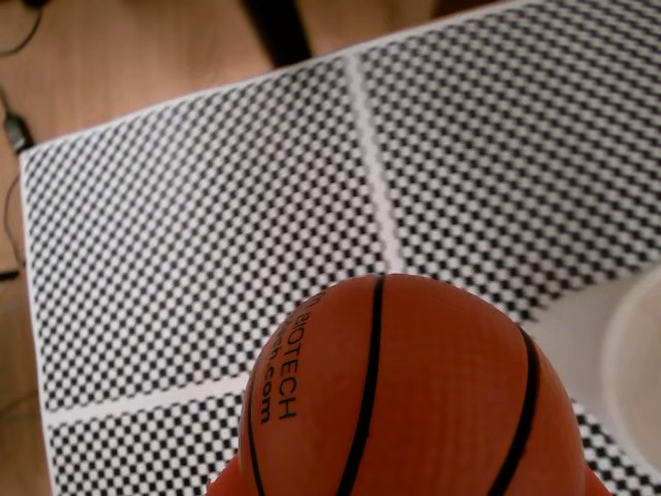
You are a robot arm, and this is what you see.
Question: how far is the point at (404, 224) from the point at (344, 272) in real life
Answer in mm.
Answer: 52 millimeters.

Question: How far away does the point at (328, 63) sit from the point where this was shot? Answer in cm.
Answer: 25.4 centimeters.

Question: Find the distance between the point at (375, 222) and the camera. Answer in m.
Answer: 0.244 meters.

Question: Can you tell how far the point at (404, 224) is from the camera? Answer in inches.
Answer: 9.5 inches.

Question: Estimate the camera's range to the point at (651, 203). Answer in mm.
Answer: 218 millimeters.

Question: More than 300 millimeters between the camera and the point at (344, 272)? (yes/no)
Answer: No.

